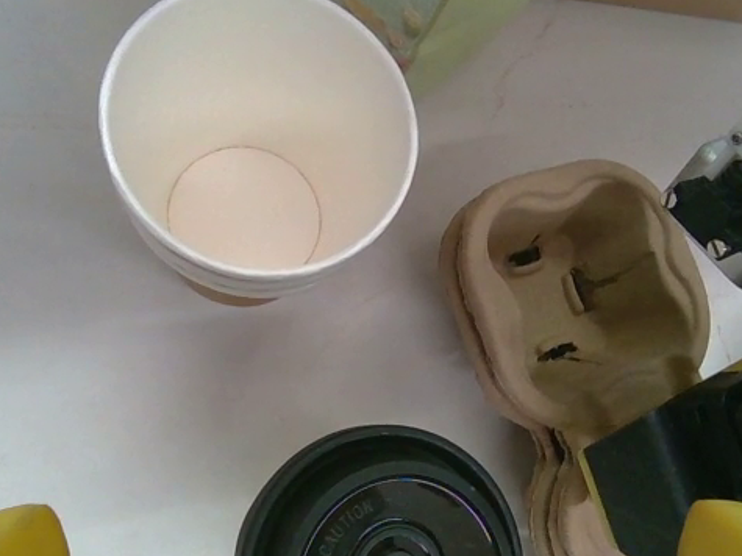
**Seen in this image, does the unlidded cup lie left or right of the gripper?**
left

**Does a 410mm forward stroke of the gripper carry the fingertips past the unlidded cup? True or false?**
true

